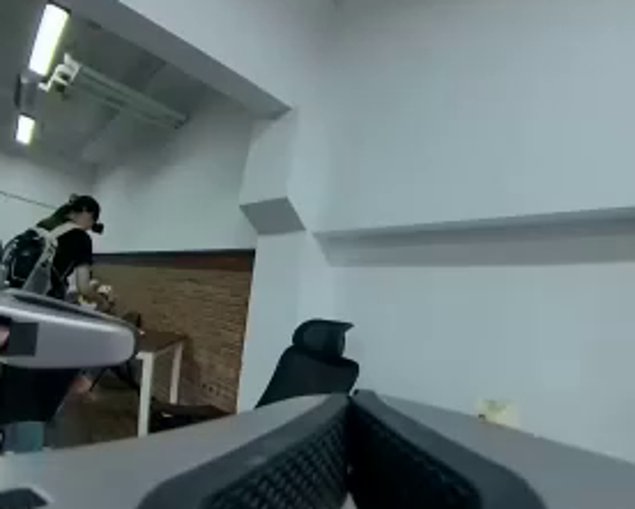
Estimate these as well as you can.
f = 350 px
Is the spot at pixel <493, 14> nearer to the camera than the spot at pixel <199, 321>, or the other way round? spot at pixel <493, 14>
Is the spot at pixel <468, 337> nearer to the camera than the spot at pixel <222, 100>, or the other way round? spot at pixel <468, 337>
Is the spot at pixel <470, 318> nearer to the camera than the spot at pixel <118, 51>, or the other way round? spot at pixel <470, 318>
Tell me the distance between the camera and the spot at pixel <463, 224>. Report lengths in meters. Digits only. 1.31
